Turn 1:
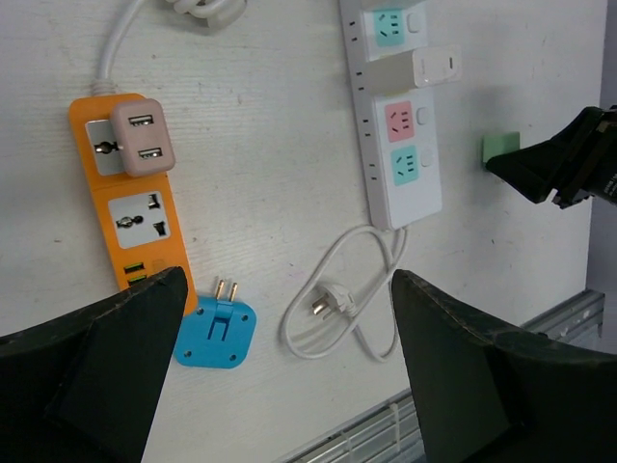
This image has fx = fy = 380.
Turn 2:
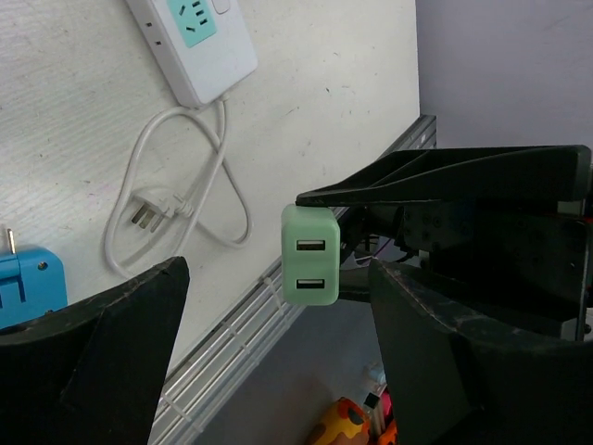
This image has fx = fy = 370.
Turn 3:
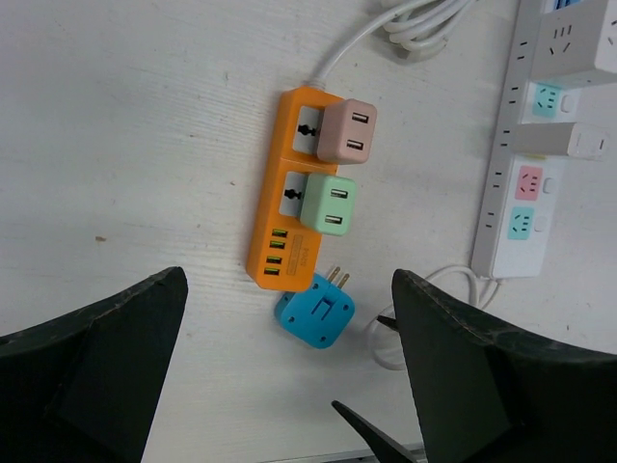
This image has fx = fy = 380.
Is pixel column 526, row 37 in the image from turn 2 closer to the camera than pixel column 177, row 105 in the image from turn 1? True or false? False
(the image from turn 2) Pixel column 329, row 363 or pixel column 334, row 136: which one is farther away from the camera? pixel column 329, row 363
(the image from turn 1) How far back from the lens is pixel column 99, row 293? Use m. 0.278
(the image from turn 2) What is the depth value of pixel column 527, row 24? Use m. 0.563
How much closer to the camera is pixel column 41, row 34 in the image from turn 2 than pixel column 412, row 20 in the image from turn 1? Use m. 0.115
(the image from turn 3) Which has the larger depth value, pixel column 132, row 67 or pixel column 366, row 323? pixel column 366, row 323
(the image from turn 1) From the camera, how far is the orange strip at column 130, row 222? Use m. 0.252
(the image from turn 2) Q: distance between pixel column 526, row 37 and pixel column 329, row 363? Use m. 0.629
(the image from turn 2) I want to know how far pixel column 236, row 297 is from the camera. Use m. 0.419
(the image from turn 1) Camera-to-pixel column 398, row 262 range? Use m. 0.411
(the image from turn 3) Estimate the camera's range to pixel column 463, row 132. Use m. 0.379
